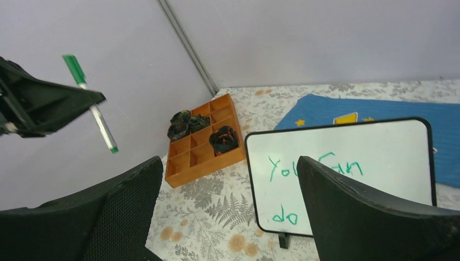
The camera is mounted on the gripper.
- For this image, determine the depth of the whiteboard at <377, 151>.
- 36.6 centimeters
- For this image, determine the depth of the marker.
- 29.9 centimeters
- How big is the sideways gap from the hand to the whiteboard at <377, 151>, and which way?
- right 23.0 centimeters
